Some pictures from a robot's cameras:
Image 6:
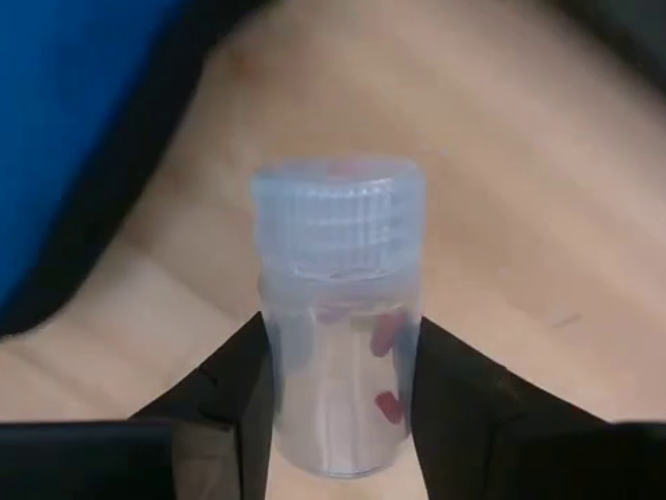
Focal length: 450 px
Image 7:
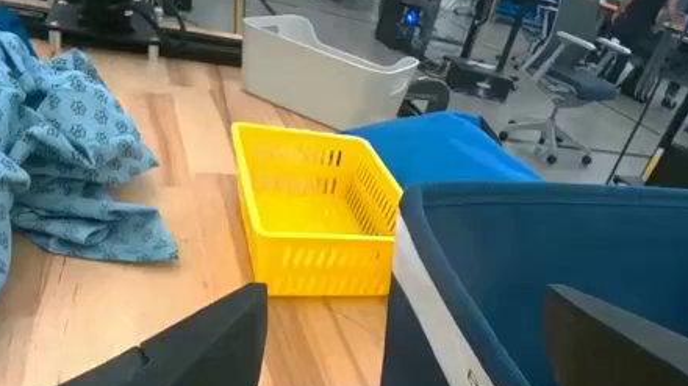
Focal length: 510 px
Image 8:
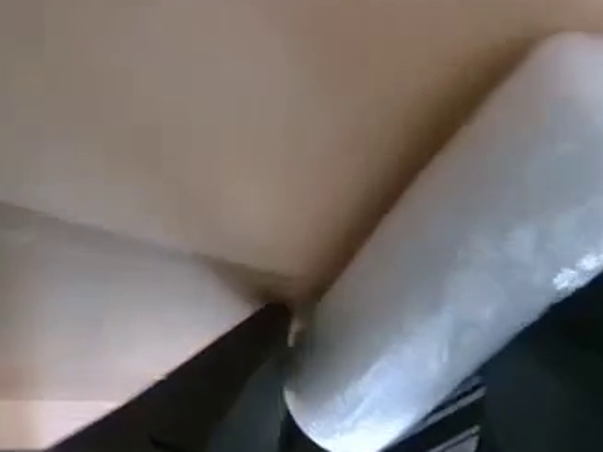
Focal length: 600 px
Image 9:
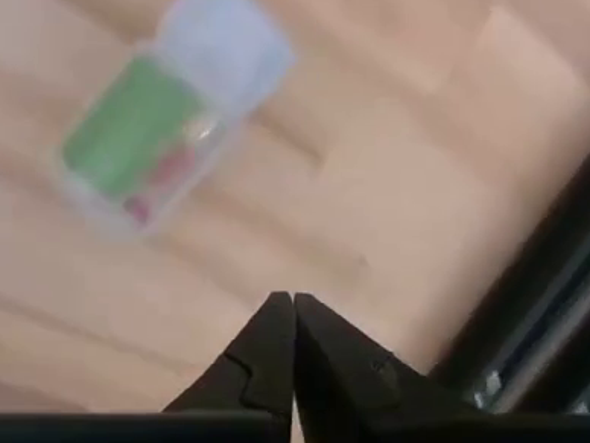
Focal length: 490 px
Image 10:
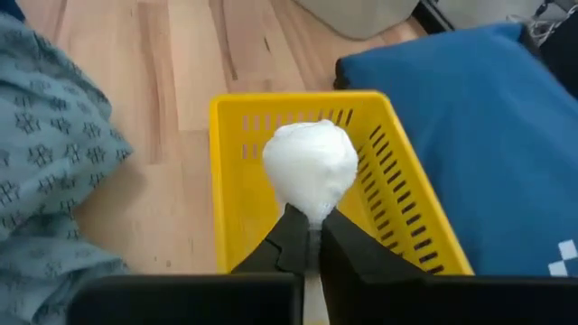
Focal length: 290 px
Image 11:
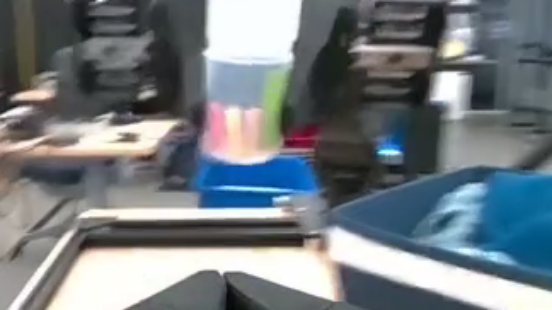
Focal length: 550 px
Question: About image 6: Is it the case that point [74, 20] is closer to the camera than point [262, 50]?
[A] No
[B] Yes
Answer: B

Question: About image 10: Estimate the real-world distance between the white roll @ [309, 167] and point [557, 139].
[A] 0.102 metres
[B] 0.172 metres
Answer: B

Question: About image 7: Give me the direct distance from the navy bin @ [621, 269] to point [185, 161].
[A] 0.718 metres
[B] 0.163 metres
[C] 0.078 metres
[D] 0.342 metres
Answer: D

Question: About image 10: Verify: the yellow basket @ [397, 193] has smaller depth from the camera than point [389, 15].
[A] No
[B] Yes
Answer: B

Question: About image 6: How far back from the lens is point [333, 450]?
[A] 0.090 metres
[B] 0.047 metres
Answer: A

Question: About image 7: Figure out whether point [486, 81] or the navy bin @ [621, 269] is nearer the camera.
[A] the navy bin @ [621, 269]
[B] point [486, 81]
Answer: A

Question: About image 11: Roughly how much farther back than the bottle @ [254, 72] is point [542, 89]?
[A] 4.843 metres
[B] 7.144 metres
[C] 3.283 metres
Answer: A

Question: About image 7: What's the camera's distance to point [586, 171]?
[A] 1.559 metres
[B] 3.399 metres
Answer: B

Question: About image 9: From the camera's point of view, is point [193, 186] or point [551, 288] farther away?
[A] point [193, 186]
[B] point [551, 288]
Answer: B

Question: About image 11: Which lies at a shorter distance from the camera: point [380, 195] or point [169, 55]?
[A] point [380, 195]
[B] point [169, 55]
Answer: B

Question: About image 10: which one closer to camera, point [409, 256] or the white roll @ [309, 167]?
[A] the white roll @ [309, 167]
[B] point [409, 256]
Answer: A

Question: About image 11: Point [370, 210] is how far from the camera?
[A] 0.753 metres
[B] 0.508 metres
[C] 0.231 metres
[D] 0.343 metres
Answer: B

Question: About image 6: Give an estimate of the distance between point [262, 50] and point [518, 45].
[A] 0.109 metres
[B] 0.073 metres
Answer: B

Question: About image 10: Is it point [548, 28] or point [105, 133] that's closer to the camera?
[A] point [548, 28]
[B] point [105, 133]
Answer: B

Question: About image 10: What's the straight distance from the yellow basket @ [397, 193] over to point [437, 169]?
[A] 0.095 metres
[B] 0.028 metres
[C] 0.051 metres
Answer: B

